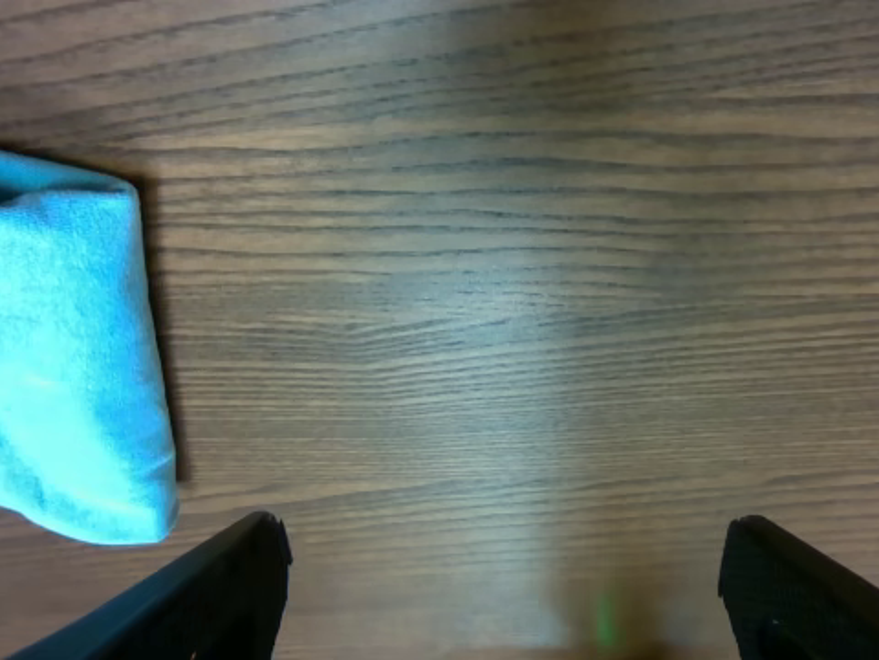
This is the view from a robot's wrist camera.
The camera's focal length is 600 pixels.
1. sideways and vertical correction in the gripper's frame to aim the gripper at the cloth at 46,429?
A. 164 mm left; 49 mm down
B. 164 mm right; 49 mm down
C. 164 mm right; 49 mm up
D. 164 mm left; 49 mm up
A
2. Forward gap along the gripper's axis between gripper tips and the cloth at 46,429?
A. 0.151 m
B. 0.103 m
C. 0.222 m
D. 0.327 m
B
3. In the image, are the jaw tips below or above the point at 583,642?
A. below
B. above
B
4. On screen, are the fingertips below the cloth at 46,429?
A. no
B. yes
B
